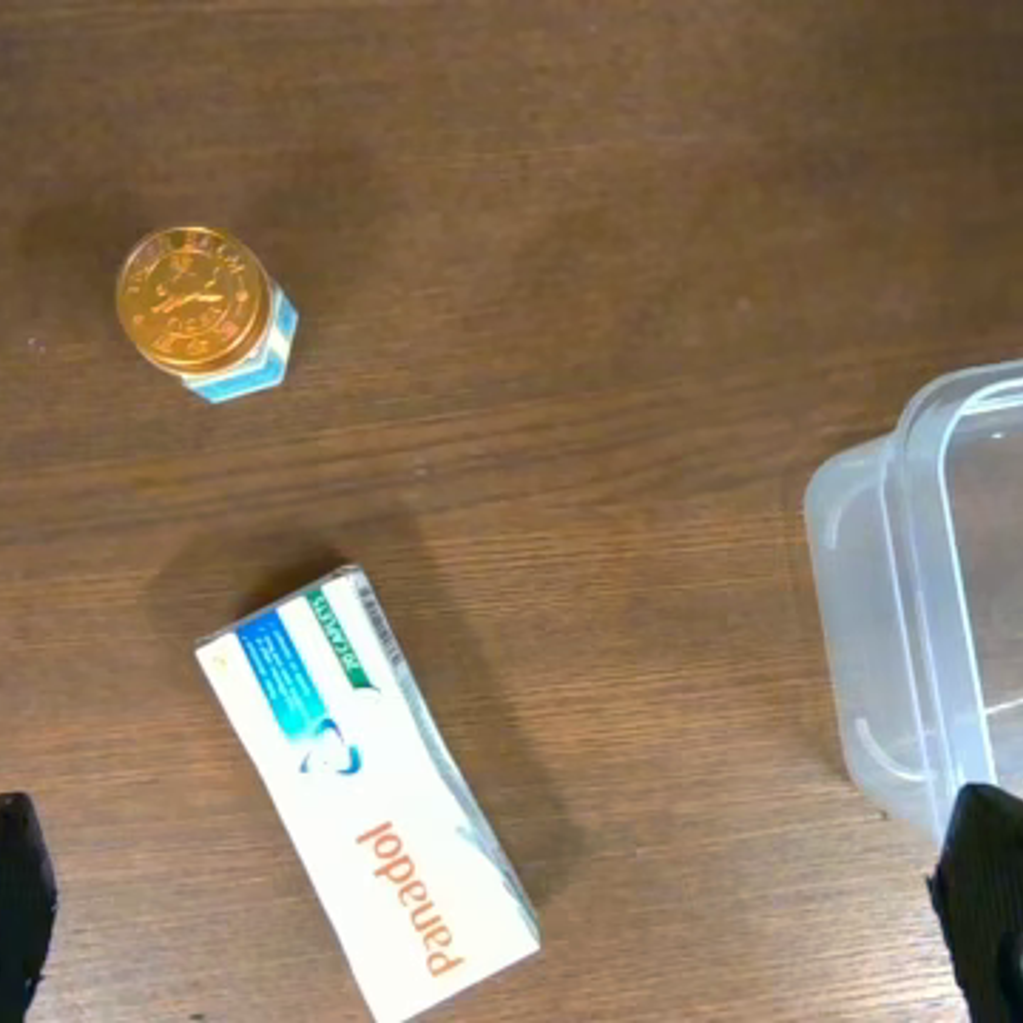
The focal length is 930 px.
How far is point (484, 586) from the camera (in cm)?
29.1
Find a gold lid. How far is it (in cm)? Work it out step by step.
Pixel: (194, 294)
Edge pixels: (117, 301), (268, 301)
Size in pixels = 268 - 117 = 151 px
True size ≈ 3.9 cm
Depth = focal length · true size / size in pixels = 930 · 3.9 / 151 = 24.0 cm
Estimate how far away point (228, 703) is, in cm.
25.5
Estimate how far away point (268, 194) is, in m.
0.297
